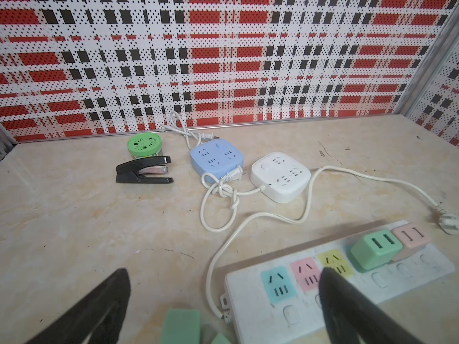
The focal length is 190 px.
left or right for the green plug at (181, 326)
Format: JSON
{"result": "left"}
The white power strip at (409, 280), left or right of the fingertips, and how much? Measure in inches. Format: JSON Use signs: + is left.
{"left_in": -9.3}
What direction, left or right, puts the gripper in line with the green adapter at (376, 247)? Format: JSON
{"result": "right"}
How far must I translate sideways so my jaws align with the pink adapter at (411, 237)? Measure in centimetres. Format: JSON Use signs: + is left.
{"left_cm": -22.9}
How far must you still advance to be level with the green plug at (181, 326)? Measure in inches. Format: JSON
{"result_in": 2.2}
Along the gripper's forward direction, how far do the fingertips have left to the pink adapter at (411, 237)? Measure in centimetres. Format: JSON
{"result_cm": 11.1}
